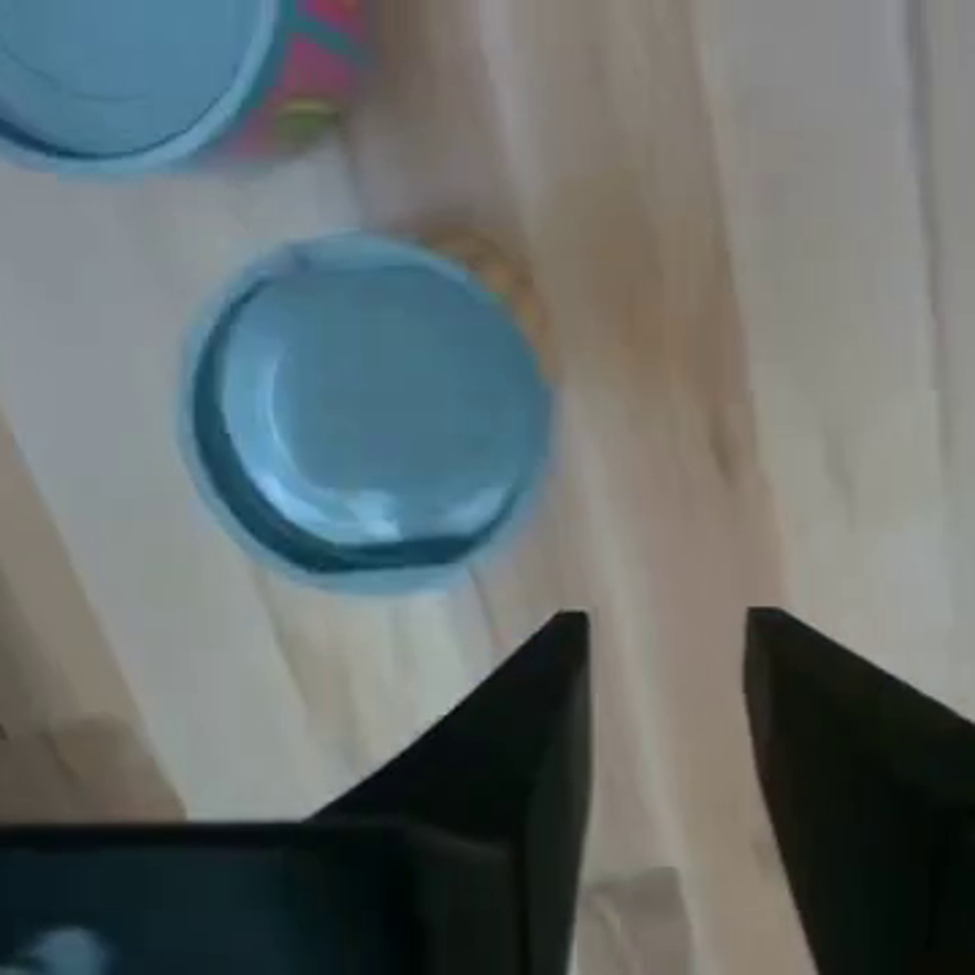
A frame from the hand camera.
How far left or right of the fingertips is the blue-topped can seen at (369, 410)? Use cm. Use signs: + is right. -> -4.9
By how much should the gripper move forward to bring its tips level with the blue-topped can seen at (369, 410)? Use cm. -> 5.6
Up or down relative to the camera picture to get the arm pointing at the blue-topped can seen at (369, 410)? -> up
